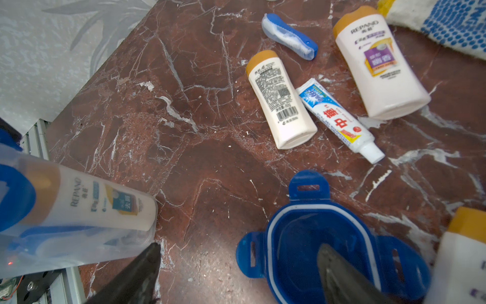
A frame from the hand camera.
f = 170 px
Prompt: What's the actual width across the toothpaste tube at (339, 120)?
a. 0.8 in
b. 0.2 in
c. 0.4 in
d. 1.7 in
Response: a.

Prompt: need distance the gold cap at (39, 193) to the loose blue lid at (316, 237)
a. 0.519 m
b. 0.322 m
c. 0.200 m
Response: c.

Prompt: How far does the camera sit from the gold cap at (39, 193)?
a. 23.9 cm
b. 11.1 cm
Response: b.

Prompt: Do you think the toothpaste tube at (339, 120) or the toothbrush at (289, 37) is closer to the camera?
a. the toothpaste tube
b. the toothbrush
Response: a.

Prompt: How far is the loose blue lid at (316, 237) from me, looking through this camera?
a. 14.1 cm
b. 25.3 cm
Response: a.

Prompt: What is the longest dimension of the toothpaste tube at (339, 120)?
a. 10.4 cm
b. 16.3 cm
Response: a.

